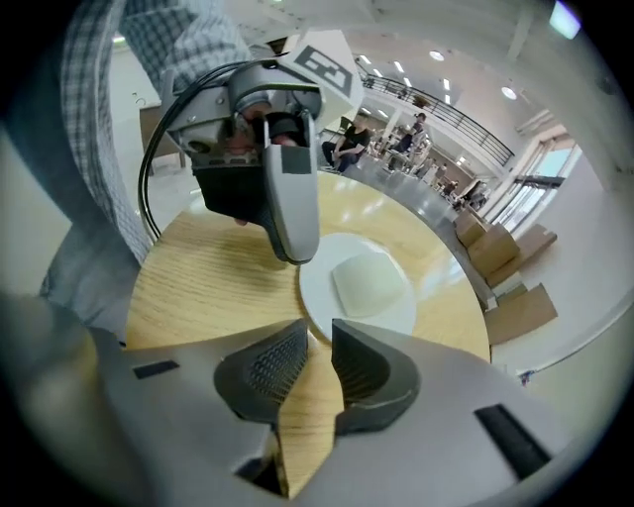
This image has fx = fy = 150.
Could you check if the plate at (322, 292) is closer to the camera than 3.2 inches?
Answer: no
Depth estimate for the spot at (340, 147), please.
Answer: 80.3 inches
Which of the two, the spot at (419, 284) or the spot at (324, 300), is further from the camera?
Answer: the spot at (419, 284)
